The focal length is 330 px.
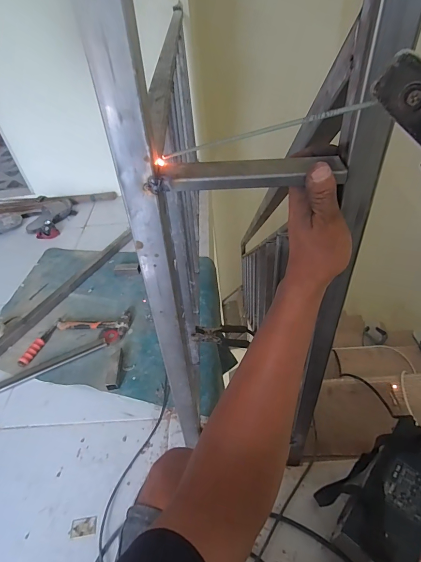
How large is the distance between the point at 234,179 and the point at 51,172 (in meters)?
1.901

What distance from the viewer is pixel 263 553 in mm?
680

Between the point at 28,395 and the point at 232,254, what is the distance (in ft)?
5.399

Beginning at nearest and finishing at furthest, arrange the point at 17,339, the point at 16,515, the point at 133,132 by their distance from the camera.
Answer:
the point at 133,132 → the point at 16,515 → the point at 17,339

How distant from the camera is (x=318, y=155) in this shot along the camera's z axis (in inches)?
12.52

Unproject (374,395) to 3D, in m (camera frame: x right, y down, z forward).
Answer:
(0.482, 0.337, 0.971)

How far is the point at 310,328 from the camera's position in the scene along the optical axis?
1.084 feet

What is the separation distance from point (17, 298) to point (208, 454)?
127.8 cm

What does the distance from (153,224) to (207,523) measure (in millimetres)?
275

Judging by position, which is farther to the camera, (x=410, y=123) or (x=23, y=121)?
(x=23, y=121)

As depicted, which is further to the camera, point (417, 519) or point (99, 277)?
point (99, 277)

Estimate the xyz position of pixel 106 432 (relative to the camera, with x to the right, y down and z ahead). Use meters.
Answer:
(-0.286, 0.416, 0.908)

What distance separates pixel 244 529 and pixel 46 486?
2.457 feet

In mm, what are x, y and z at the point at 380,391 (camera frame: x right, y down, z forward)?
(520, 338, 1012)

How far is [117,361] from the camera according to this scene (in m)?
1.041

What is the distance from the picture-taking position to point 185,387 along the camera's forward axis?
557 millimetres

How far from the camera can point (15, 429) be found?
3.081 feet

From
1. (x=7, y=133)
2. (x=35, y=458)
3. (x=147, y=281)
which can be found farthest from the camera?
(x=7, y=133)

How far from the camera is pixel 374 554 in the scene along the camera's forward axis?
0.548m

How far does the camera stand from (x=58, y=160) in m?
1.869

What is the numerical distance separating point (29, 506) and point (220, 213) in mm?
1898

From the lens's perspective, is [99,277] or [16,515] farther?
[99,277]

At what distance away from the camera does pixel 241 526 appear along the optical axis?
288 mm
